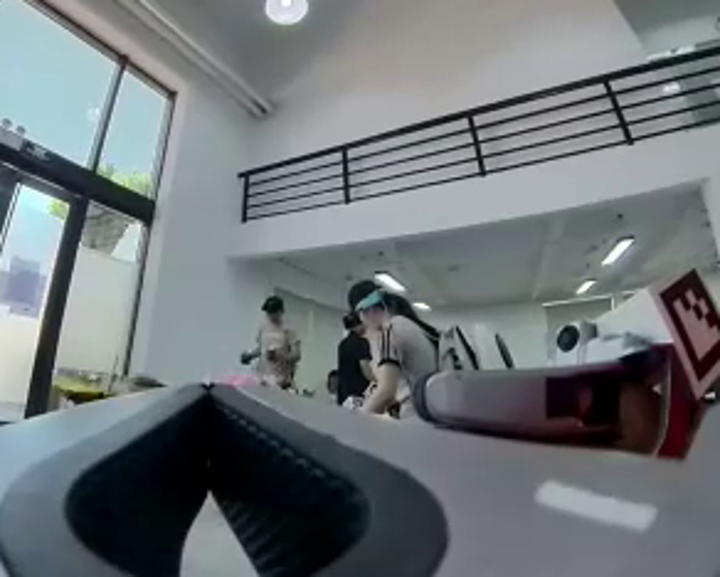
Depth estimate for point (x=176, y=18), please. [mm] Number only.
3468
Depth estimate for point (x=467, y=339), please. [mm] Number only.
1683
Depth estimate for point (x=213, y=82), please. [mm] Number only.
4518
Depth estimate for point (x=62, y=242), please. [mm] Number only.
2742
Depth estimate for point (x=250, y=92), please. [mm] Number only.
4703
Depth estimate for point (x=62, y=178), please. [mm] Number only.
2654
